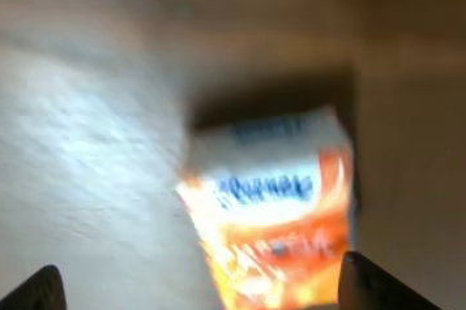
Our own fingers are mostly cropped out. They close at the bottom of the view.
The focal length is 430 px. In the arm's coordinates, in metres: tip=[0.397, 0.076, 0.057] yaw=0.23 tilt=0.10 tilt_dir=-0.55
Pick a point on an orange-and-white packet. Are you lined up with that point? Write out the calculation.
Orange-and-white packet: at (265, 183)
Where the gripper would land: (177, 145)
Offset right in the image ≈ 0.027 m
Offset up in the image ≈ 0.000 m
Image right, in the arm's axes = (cos(yaw), sin(yaw)) = (cos(0.23), sin(0.23)) = (0.974, 0.228)
Image up, in the arm's axes = (-sin(yaw), cos(yaw)) = (-0.228, 0.974)
Move = offset right × image right + offset up × image up = 0.027 × (0.974, 0.228) + 0.000 × (-0.228, 0.974) = (0.026, 0.006) m
Goal = tip + move = (0.397, 0.076) + (0.026, 0.006) = (0.423, 0.082) m
Length of the move = √(0.026² + 0.006²) = 0.027 m
Lined up (within 0.02 m)? 0.027 ≥ 0.02, so no
